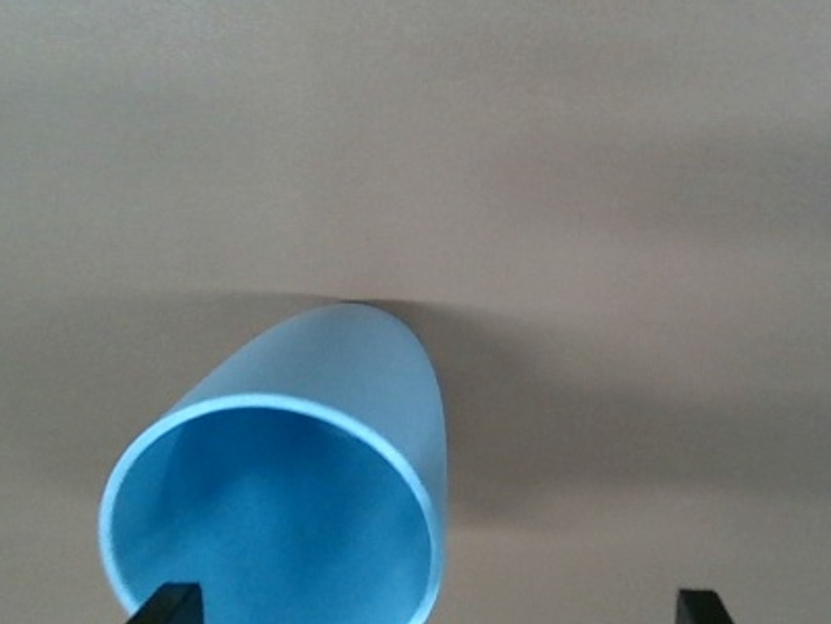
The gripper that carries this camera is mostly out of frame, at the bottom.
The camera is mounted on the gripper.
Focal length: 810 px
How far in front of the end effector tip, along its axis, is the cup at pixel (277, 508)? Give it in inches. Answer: 3.4 inches
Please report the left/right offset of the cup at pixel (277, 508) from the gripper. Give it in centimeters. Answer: left 5.8 centimeters
